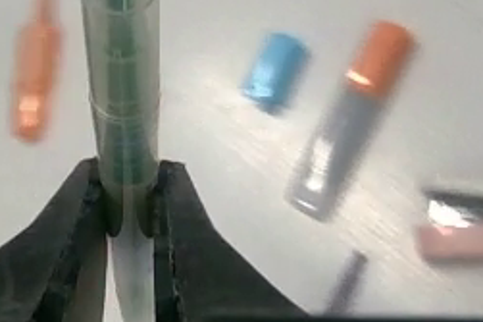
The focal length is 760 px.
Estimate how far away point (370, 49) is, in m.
0.426
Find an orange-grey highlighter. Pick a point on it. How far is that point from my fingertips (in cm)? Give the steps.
Where the fingertips would meet: pixel (131, 180), depth ≈ 14.9 cm
Orange-grey highlighter: pixel (339, 141), depth ≈ 42.1 cm
Ahead = object depth − fingertip depth = 42.1 − 14.9 = 27.2 cm
Right of the fingertips ≈ 10.5 cm
Down from the fingertips ≈ 1.3 cm
Total distance = √(ahead² + right² + down²) = √(27.2² + 10.5² + 1.3²) = 29.2 cm
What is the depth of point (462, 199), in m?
0.375
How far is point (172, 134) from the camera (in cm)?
47.7
